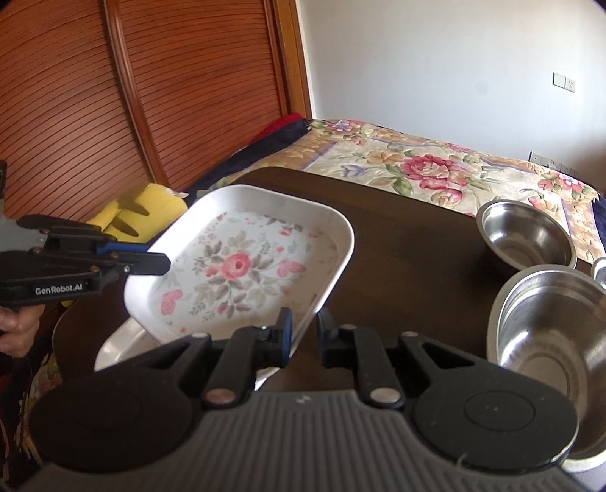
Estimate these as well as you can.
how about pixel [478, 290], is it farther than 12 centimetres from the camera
yep

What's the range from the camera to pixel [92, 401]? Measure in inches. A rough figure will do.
2 inches

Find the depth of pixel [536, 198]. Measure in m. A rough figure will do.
0.75 metres

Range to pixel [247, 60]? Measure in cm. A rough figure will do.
95 centimetres

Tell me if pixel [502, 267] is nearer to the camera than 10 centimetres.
nope

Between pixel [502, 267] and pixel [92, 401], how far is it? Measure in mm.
304 millimetres

